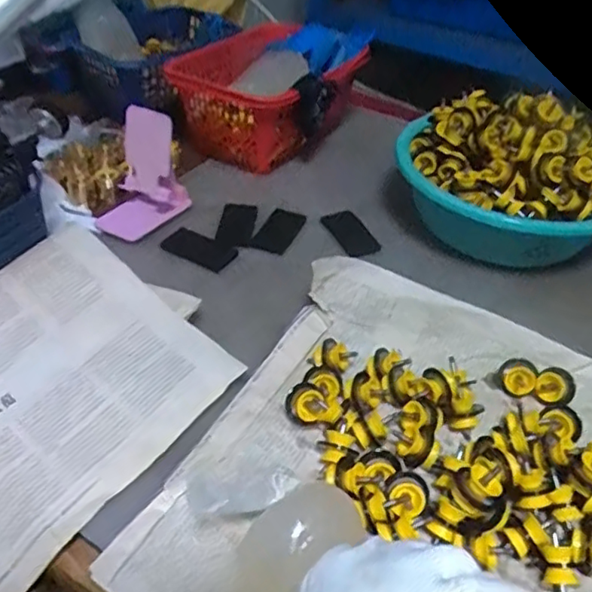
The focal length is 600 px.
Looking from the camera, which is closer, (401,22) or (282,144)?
(282,144)

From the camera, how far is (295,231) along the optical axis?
0.70 metres

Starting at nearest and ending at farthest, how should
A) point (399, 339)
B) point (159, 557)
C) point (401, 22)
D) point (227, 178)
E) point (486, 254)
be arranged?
1. point (159, 557)
2. point (399, 339)
3. point (486, 254)
4. point (227, 178)
5. point (401, 22)

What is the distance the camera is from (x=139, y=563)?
40.2cm

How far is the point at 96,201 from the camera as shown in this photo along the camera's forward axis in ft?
2.42

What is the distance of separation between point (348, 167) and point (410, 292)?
1.136ft

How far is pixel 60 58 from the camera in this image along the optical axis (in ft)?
3.07

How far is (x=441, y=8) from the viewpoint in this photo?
144.3 centimetres

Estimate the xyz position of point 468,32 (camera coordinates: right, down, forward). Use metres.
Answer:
(0.432, -0.663, 1.502)

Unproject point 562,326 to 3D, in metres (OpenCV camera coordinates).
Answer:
(0.295, 0.034, 0.662)

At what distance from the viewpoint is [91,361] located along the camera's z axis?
1.666 feet

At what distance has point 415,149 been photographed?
693mm

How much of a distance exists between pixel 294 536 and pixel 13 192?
41.9 cm

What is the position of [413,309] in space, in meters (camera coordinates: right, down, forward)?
(0.114, 0.013, 0.582)

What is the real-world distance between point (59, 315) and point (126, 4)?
680mm

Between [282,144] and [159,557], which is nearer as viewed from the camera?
[159,557]

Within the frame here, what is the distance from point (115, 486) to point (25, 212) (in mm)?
287

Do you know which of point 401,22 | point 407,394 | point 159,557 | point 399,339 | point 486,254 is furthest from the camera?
point 401,22

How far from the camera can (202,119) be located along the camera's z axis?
0.79 meters

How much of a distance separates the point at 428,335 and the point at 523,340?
87 mm

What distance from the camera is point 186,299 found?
55.3 cm

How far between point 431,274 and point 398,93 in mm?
1178

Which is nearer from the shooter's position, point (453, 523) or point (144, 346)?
point (453, 523)
